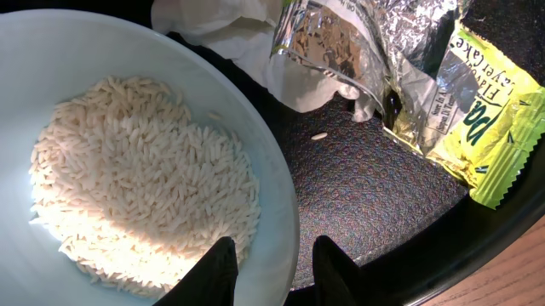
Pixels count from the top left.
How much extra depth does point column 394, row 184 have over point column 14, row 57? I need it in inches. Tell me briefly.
Roughly 2 inches farther from the camera.

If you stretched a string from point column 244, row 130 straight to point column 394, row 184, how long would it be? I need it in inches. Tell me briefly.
roughly 3 inches

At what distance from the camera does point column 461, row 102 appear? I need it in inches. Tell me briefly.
Point column 461, row 102 sits about 3 inches away.

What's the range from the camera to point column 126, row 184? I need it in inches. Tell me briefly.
Point column 126, row 184 sits about 4 inches away.

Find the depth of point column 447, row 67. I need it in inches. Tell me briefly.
Approximately 4 inches.

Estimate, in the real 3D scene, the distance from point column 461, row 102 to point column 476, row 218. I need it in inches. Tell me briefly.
The distance is about 3 inches.

